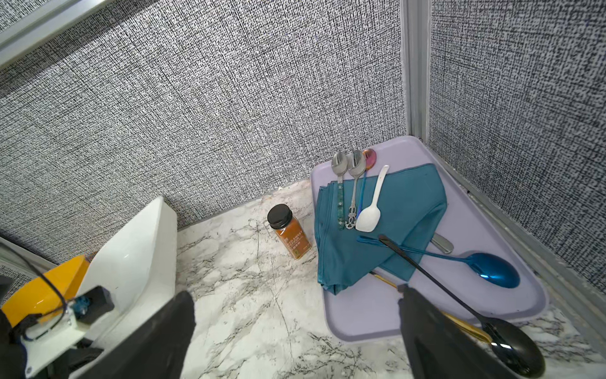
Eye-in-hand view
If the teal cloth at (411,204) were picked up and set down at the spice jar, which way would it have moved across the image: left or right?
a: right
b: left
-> b
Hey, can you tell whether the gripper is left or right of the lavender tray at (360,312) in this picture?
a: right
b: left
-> b
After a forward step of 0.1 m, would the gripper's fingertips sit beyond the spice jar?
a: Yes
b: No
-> b
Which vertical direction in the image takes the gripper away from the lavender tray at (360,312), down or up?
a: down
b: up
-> b
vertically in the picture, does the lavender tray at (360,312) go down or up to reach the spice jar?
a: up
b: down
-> a
